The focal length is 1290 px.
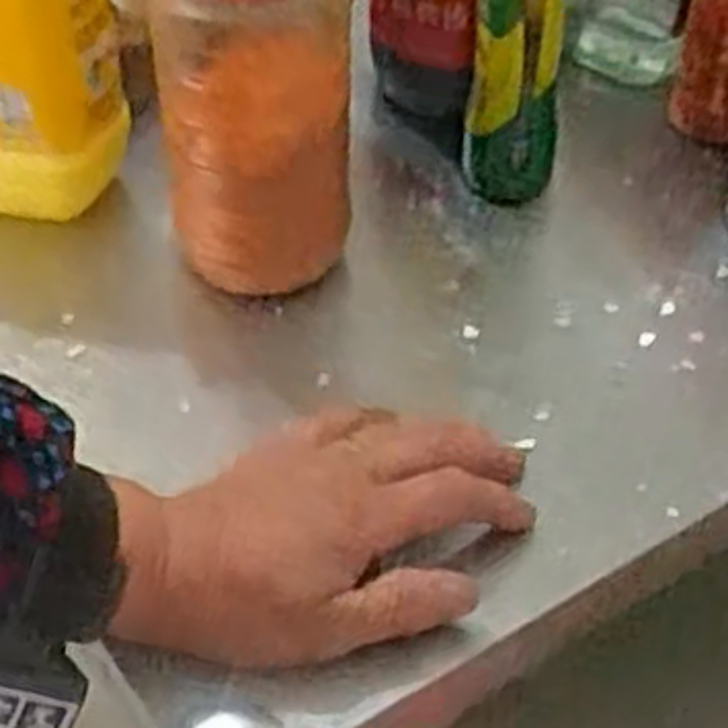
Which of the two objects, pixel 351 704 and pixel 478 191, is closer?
pixel 351 704

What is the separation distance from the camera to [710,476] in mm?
501

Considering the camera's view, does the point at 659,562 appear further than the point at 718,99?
No

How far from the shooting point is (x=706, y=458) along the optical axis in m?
0.509

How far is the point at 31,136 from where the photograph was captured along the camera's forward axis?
566mm

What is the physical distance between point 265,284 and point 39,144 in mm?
117

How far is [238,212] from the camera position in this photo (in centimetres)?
54.3

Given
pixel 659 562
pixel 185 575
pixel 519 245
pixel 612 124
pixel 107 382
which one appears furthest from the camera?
pixel 612 124

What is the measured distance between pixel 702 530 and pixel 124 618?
218mm

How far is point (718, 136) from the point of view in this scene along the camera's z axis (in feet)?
2.098

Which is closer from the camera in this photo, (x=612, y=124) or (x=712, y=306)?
(x=712, y=306)

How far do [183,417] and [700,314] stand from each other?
224 millimetres

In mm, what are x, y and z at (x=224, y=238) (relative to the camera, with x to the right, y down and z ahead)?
(-60, -52, 550)

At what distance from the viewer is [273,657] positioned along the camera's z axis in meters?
0.430

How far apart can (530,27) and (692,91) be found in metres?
0.123

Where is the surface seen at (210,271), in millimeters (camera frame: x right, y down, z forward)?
(-68, -40, 571)

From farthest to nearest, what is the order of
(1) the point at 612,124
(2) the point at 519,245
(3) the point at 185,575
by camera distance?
(1) the point at 612,124 → (2) the point at 519,245 → (3) the point at 185,575

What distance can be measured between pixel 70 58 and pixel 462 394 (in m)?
0.218

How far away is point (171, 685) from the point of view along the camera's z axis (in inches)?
16.64

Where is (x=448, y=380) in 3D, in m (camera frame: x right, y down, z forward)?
(0.034, 0.008, 0.544)

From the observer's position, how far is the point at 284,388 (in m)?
0.541

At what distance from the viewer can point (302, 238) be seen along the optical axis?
21.72 inches

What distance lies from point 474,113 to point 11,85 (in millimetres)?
205
